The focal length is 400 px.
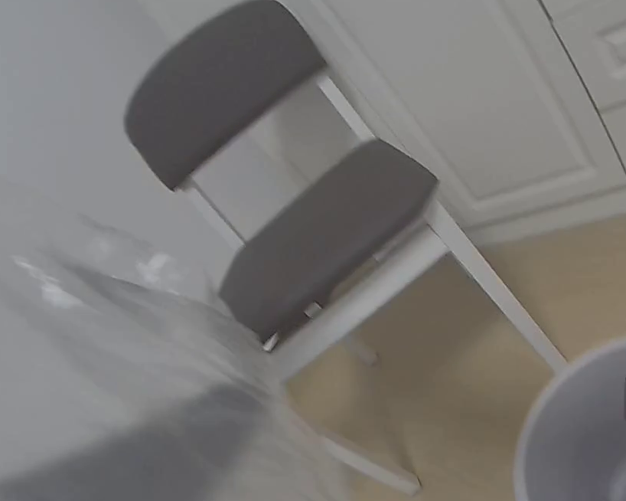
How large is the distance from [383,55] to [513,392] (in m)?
0.66

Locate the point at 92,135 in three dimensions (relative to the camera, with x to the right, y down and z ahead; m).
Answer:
(-0.572, -0.263, 0.963)

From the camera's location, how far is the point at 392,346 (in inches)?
37.81

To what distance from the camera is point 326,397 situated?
3.379 ft

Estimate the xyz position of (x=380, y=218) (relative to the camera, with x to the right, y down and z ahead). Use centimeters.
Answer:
(7.2, -3.3, 42.2)

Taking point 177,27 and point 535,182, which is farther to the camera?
point 177,27

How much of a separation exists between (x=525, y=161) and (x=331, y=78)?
1.424 feet

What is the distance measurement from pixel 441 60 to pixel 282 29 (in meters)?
0.29

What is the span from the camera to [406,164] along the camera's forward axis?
48.3 centimetres

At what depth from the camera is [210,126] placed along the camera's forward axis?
724mm

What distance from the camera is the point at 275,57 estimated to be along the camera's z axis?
67.3 cm

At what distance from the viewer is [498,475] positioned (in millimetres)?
542

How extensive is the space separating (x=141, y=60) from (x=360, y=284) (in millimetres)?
889

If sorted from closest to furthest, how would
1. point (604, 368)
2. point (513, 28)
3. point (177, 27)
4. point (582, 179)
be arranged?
point (604, 368), point (513, 28), point (582, 179), point (177, 27)

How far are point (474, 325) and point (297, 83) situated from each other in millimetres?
604

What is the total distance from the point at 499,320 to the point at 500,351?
0.246 ft

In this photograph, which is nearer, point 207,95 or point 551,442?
point 551,442

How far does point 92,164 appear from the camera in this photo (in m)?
0.97

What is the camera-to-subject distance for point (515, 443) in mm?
554

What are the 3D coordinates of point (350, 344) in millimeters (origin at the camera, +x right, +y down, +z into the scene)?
(86, 226, 965)

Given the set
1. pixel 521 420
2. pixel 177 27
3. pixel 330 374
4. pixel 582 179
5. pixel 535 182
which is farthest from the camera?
pixel 330 374

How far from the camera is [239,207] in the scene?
112.0 cm

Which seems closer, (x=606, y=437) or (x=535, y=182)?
(x=606, y=437)
